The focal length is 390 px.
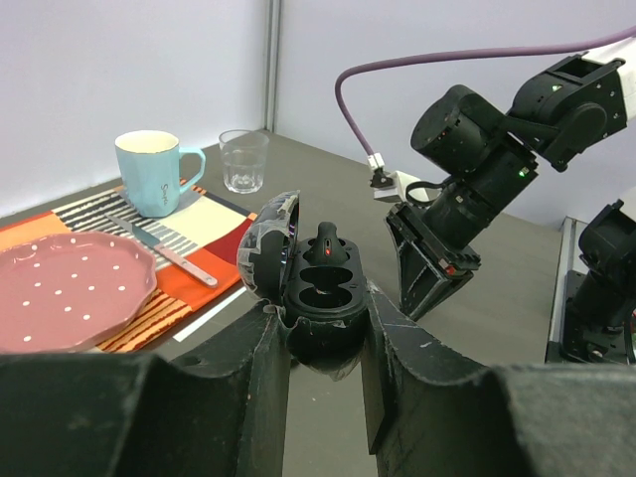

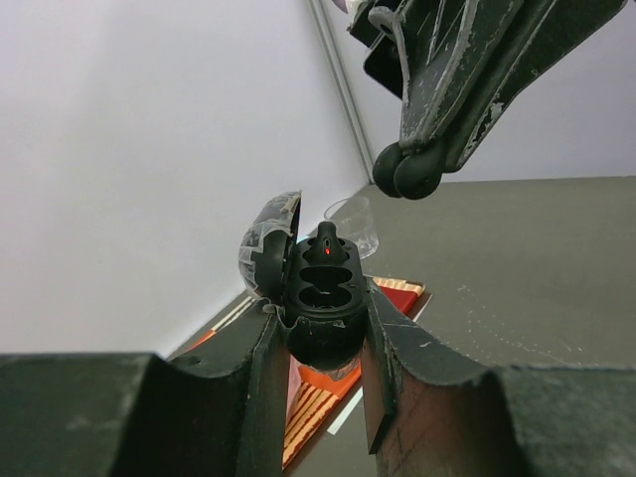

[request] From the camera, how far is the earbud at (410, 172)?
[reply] 107 millimeters
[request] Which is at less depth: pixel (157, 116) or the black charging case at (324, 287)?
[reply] The black charging case at (324, 287)
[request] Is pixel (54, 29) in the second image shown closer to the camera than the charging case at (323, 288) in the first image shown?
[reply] No
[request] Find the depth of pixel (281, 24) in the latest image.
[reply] 811 millimeters
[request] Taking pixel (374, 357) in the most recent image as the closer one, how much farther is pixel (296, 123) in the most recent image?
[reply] 770 millimeters
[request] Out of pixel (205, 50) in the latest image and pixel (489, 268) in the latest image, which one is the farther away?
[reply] Pixel (205, 50) in the latest image
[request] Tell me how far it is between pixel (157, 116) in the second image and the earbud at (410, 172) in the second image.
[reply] 645 millimeters
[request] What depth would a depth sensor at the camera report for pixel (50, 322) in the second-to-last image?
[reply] 390 millimeters
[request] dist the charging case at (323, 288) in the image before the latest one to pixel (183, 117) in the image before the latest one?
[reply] 770 millimeters
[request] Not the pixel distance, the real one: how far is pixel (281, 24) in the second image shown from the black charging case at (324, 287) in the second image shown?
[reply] 837 millimeters
